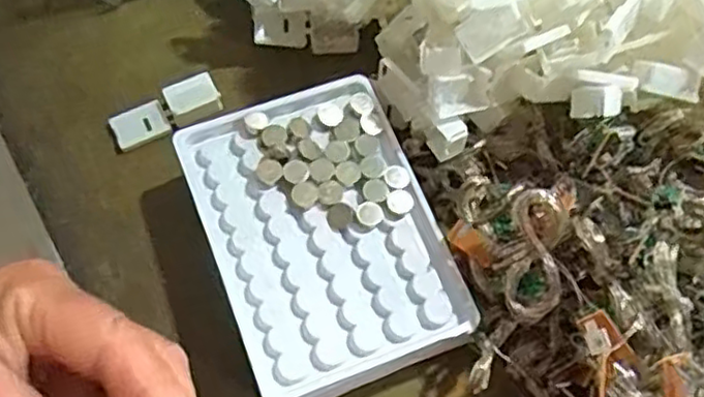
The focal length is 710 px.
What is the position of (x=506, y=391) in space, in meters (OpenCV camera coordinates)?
(0.068, 0.086, 0.312)

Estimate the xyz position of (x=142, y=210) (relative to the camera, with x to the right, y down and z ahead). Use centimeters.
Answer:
(-10.2, 0.6, 34.5)

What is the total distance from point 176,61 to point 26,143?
8.6cm

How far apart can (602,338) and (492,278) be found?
6.2cm

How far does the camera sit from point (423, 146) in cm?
33.6

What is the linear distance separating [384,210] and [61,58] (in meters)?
0.20

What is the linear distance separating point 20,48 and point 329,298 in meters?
0.22

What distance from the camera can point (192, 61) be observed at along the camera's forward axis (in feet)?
1.24

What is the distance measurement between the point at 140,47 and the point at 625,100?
24.8cm

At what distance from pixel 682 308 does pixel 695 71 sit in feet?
0.33

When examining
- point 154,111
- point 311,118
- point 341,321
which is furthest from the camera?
point 154,111

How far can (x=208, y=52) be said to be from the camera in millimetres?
380

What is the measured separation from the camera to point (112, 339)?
0.730ft

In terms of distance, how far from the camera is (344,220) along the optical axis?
1.008ft

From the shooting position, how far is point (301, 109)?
1.088ft

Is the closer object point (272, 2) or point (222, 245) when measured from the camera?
point (222, 245)

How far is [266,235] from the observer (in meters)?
0.31

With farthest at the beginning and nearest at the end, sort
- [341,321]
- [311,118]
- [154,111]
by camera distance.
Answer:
[154,111]
[311,118]
[341,321]

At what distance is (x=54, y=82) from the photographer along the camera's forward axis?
0.38 metres

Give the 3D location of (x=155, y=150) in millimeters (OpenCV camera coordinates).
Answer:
(-99, -24, 358)

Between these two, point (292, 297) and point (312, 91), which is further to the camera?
point (312, 91)

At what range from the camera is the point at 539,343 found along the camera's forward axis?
29.0 cm

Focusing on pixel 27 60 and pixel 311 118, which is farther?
pixel 27 60
